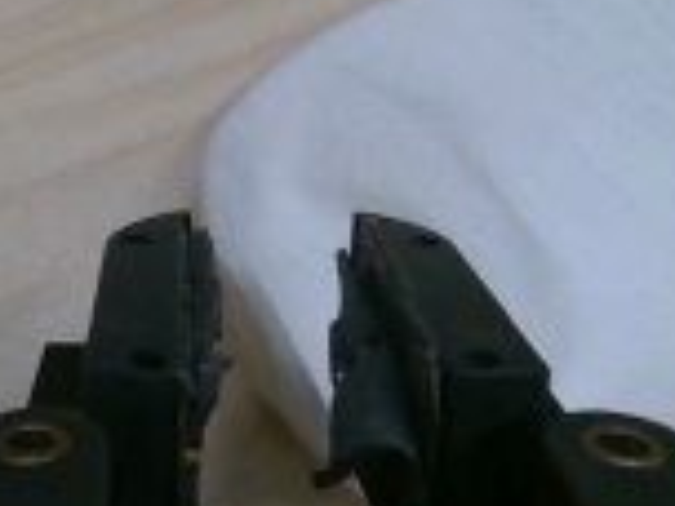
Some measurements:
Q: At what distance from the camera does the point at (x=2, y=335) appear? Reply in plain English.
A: Its depth is about 12.5 cm.
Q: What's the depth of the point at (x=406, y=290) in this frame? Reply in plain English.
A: Around 8.7 cm.
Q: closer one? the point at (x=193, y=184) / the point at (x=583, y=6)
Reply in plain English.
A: The point at (x=193, y=184), I think.
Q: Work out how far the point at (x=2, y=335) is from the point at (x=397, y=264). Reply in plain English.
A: I'd say 6.1 cm.
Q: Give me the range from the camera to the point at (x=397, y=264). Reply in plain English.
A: The depth is 9.2 cm.
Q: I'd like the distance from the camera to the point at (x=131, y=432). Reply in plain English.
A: 7.1 cm from the camera.
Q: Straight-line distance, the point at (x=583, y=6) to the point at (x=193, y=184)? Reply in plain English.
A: Somewhere around 7.9 cm.
